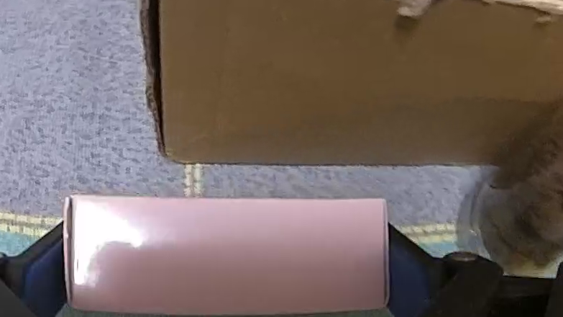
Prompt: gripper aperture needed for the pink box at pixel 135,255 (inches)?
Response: 1.1 in

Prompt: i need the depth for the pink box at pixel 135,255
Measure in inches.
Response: 4.6 in

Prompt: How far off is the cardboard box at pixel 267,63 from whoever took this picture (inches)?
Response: 5.9 in

